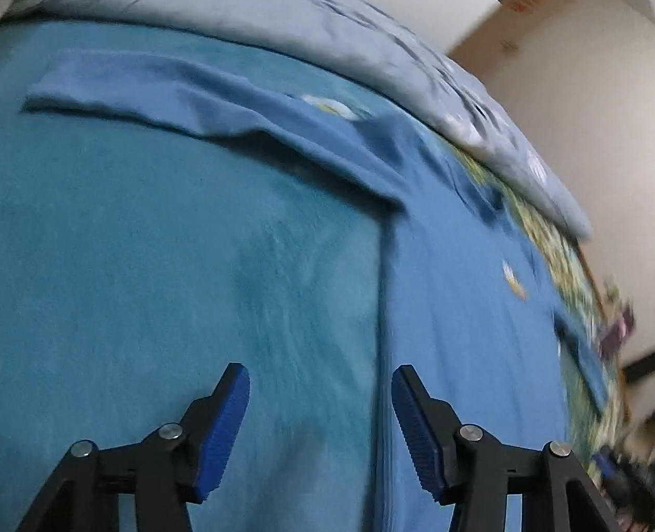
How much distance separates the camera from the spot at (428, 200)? Roughly 0.319 meters.
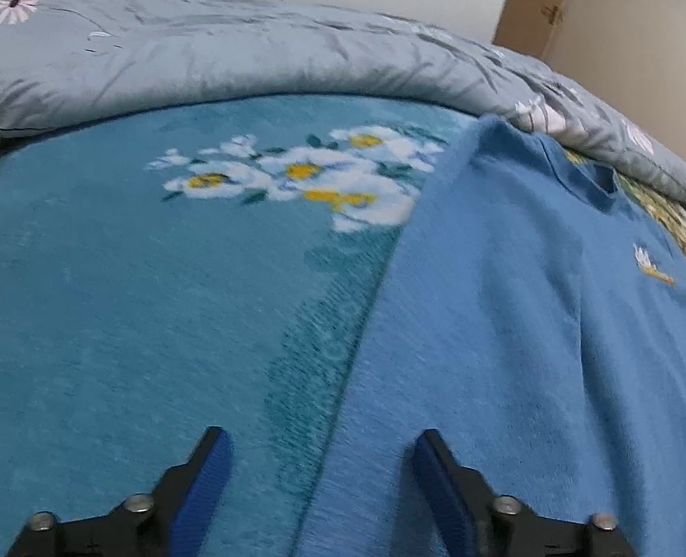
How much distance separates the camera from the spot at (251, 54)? Roughly 0.333 meters.
